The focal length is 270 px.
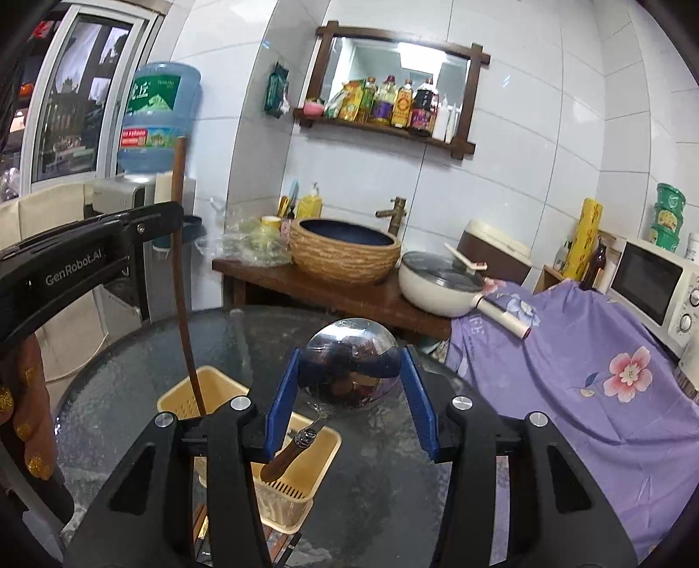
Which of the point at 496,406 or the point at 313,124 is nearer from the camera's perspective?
the point at 496,406

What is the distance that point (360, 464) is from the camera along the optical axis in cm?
30.8

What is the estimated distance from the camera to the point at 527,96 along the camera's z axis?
77.7cm

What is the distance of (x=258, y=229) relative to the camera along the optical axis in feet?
2.953

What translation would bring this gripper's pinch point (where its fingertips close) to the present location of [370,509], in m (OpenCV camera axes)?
(0.025, 0.244, 0.113)

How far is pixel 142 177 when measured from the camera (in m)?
0.625

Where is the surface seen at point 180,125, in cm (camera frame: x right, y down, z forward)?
(-55.6, -51.4, 64.3)

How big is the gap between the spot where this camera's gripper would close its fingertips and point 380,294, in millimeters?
710

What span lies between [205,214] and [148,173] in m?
0.270

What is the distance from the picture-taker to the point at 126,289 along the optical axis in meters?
0.741

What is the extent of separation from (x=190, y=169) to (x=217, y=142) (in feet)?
0.509

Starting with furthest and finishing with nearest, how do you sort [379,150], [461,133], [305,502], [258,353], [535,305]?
[379,150]
[461,133]
[535,305]
[258,353]
[305,502]

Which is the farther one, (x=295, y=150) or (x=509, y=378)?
(x=295, y=150)

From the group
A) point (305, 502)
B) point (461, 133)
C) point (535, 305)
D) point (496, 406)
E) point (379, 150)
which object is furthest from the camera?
point (379, 150)

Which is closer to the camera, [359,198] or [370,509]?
[370,509]

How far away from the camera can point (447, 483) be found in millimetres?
286

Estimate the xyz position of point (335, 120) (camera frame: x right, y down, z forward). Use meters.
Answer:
(-0.054, -0.644, 0.937)

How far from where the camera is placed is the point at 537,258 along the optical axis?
1017mm

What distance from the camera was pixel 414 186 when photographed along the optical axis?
1049 mm

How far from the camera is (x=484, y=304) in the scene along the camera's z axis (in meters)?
0.698

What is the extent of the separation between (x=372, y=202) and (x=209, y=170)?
0.668 meters

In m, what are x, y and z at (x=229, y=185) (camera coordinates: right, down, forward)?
(-0.401, -0.321, 0.795)

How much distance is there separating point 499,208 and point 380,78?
2.509ft

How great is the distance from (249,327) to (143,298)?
0.509 meters

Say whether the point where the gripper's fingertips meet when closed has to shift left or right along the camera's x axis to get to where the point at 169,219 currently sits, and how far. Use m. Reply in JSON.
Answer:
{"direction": "left", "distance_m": 0.098}

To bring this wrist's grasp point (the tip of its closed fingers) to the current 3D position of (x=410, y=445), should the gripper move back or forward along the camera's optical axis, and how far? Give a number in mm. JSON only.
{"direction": "forward", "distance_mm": 221}

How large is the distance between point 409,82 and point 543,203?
2.545ft
